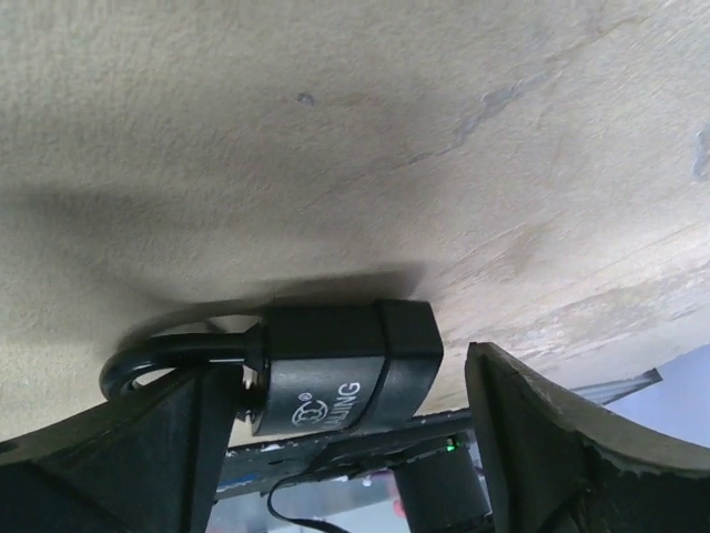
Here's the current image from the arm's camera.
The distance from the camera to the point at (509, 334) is 21.9 cm.
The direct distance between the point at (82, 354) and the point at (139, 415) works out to 5.2 cm.
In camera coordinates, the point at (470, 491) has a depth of 33.9 cm.
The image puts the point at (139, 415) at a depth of 8.8 cm.
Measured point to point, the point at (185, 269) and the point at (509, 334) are 16.0 cm apart.
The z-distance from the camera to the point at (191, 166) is 8.2 cm.
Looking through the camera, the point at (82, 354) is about 12.9 cm away.
